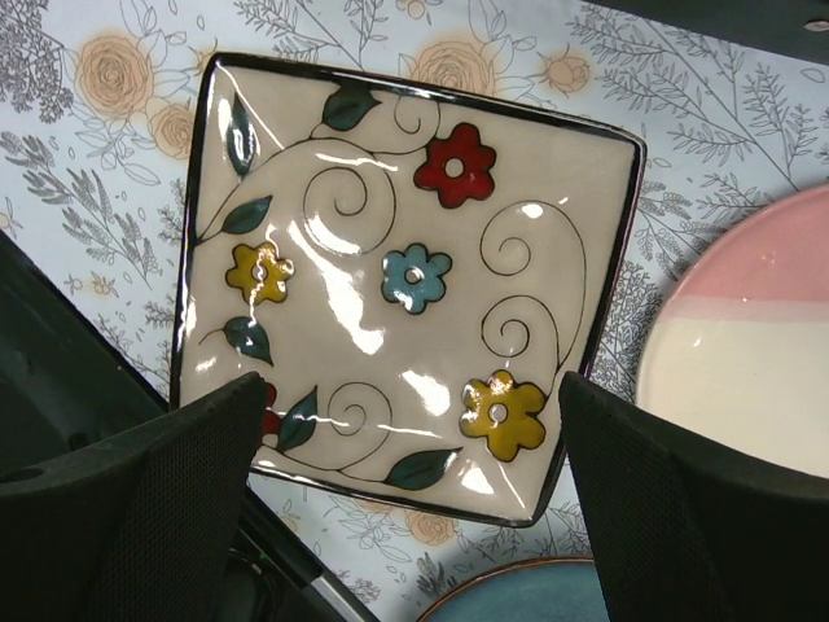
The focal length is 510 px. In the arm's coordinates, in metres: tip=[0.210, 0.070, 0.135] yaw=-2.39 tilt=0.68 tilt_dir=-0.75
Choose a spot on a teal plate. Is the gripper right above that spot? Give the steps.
Teal plate: at (557, 590)
Going straight down, the gripper lands at: (427, 310)
Gap right in the image ≈ 0.075 m
Gap up in the image ≈ -0.159 m
Image right, in the arm's axes = (cos(yaw), sin(yaw)) = (cos(-2.39), sin(-2.39)) = (-0.731, -0.683)
Image up, in the arm's axes = (-sin(yaw), cos(yaw)) = (0.683, -0.731)
Move = gap right × image right + gap up × image up = 0.075 × (-0.731, -0.683) + (-0.159) × (0.683, -0.731) = (-0.163, 0.065) m
Goal = tip + move = (0.210, 0.070) + (-0.163, 0.065) = (0.047, 0.135) m
Distance to move = √((-0.163)² + 0.065²) = 0.175 m
Lined up (within 0.02 m)? 0.175 ≥ 0.02, so no
